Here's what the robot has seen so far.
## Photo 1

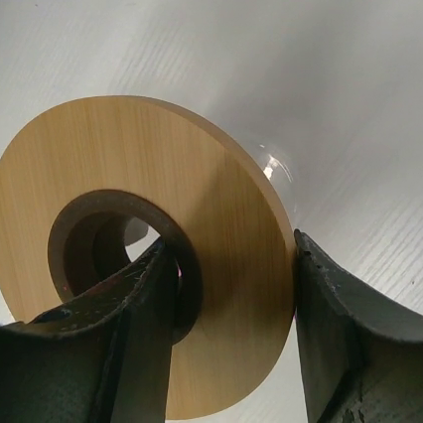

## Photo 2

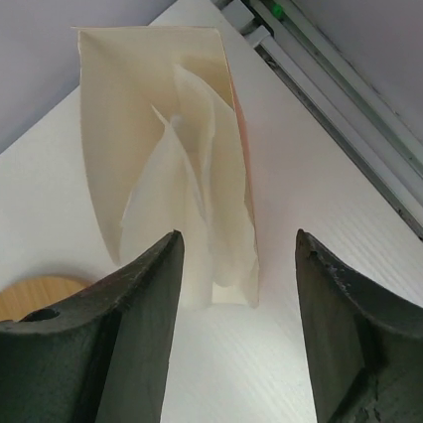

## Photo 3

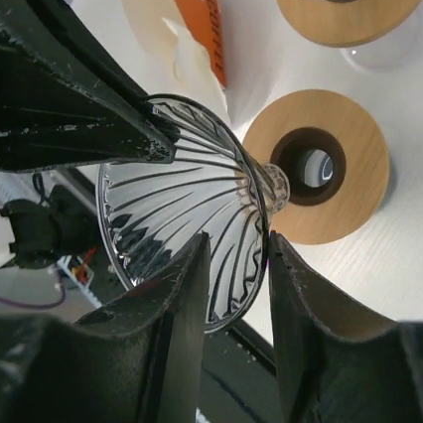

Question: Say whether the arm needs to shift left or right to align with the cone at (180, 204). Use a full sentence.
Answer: To line up with the cone at (180, 204), the gripper must shift left.

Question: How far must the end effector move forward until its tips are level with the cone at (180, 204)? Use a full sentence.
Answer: Moving straight along its axis, the tool tip reaches the level of the cone at (180, 204) after 5.4 cm.

